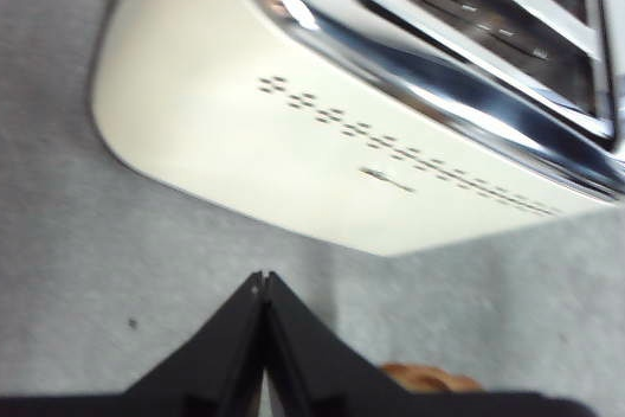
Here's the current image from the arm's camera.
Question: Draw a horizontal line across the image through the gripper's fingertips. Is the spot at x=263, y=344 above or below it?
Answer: below

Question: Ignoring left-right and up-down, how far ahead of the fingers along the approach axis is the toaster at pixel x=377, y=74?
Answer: 6.9 centimetres

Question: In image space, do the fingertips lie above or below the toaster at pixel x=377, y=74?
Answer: below

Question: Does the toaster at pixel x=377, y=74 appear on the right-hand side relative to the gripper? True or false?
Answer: true

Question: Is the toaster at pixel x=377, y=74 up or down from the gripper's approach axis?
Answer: up

